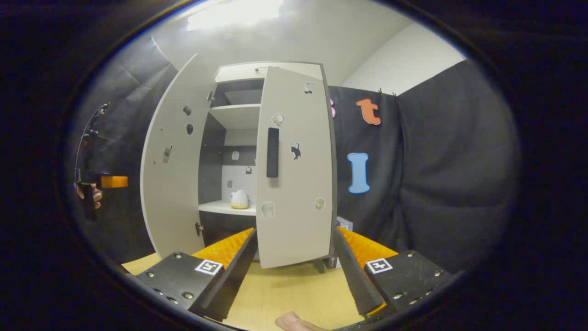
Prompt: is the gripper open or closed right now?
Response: the gripper is open.

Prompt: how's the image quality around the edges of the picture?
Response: dark, with fisheye distortion

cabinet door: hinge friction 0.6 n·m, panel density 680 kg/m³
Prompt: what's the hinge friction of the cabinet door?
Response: 0.6 n·m

Prompt: Report the depth difference of point (351, 101) with respect to the tall white wooden shoe cabinet at (239, 71). Report lengths in cm. Leave out the unit.
Response: 50.9

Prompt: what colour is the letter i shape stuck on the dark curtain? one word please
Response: blue

